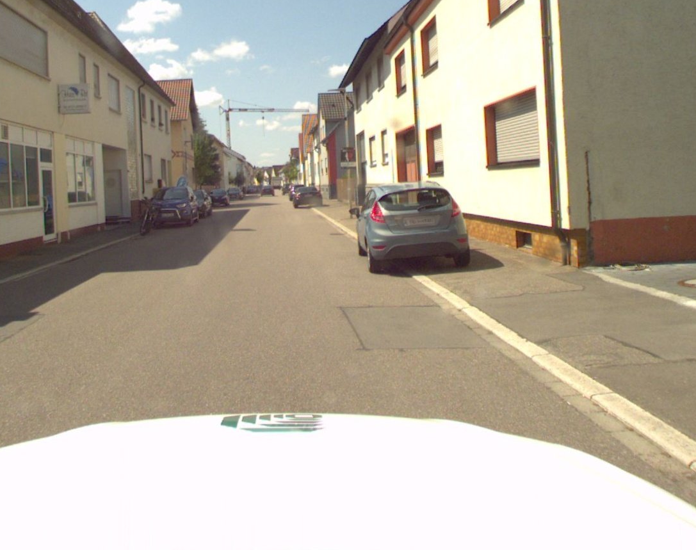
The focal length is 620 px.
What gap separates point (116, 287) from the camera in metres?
9.52

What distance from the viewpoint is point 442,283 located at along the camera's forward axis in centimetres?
937

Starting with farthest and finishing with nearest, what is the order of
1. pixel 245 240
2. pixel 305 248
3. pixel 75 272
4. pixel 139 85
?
pixel 139 85 > pixel 245 240 > pixel 305 248 > pixel 75 272

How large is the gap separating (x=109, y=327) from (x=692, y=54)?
29.8 feet

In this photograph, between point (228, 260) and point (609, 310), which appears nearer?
point (609, 310)

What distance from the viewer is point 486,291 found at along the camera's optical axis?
8503mm

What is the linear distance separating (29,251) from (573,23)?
536 inches

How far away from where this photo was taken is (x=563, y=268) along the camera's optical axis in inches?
393

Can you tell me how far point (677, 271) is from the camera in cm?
915

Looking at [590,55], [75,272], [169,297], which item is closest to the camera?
[169,297]

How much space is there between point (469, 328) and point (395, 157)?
17337mm

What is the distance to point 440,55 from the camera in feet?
52.0

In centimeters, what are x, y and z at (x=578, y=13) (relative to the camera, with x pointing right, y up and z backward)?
(339, 387, -937)

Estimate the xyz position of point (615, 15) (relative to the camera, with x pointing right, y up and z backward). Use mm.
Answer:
(3922, 3846, -9411)

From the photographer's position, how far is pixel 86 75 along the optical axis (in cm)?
2037

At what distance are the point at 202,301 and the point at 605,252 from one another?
19.6ft

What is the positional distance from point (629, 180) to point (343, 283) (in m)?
4.51

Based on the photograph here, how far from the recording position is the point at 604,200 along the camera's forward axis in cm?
977

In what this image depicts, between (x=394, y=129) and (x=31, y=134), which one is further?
(x=394, y=129)

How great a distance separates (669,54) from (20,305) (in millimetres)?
10059

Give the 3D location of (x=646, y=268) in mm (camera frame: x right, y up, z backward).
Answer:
(4111, 157, -9507)

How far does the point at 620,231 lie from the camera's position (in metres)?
9.87

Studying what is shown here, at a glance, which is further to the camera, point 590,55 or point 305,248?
point 305,248
